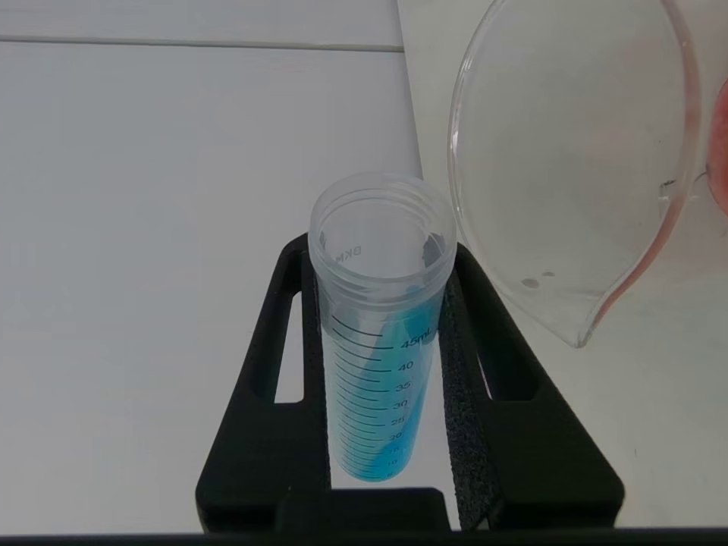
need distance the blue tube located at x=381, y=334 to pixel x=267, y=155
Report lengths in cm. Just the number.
28.0
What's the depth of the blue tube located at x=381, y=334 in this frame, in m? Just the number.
0.113
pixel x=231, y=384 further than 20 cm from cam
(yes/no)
Yes
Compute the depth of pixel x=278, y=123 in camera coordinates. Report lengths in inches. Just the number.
14.5
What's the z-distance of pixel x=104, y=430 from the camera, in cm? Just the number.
30.9
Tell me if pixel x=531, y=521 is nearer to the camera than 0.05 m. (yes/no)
No
